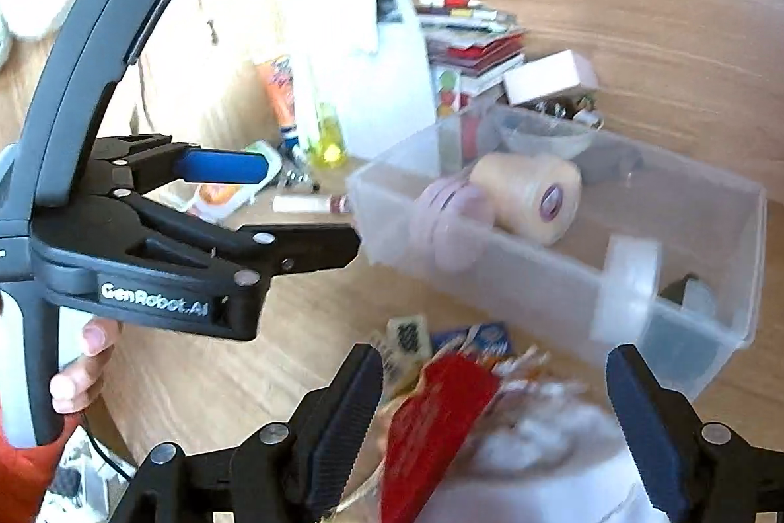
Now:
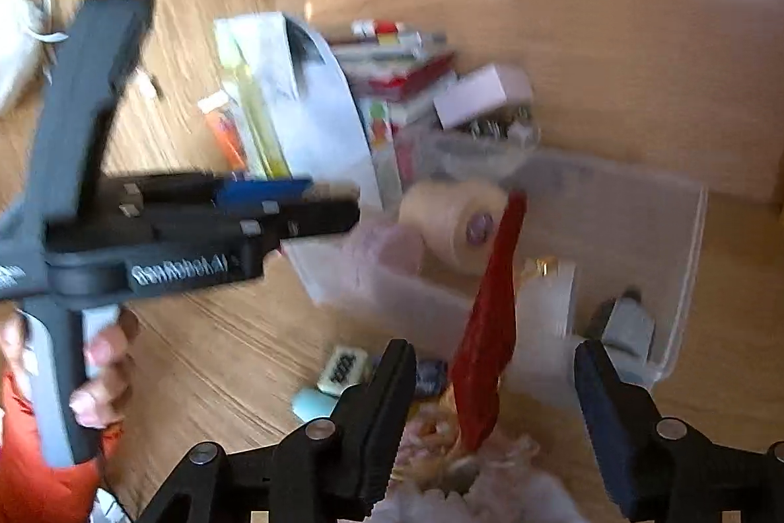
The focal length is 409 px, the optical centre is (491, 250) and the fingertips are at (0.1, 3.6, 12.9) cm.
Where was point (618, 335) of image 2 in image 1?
[693, 311]
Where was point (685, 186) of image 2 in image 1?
[744, 185]
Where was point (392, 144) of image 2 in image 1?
[459, 115]
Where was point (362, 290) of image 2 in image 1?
[433, 249]
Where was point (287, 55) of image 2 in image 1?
[372, 10]
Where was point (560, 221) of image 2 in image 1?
[624, 204]
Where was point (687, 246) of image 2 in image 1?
[749, 239]
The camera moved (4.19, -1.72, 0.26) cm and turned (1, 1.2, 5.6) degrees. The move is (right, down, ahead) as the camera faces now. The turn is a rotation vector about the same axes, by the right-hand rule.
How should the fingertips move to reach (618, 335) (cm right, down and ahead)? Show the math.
Same point in image 1: (693, 311)
Lens distortion: too large to triangulate
Depth by eye ≈ 21.0 cm
Right of the camera ≈ 6.9 cm
Down from the camera ≈ 4.6 cm
From the fingertips = (right, down, depth) - fingertips = (6.9, 4.6, 21.0) - (0.1, 3.6, 12.9) = (6.8, 1.0, 8.1) cm
Would the fingertips close on that exact spot? no
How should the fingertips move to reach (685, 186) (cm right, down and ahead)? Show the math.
Same point in image 1: (744, 185)
Lens distortion: too large to triangulate
Depth by eye ≈ 25.7 cm
Right of the camera ≈ 13.4 cm
Down from the camera ≈ -4.4 cm
From the fingertips = (right, down, depth) - fingertips = (13.4, -4.4, 25.7) - (0.1, 3.6, 12.9) = (13.3, -8.0, 12.8) cm
Would the fingertips close on that exact spot? no
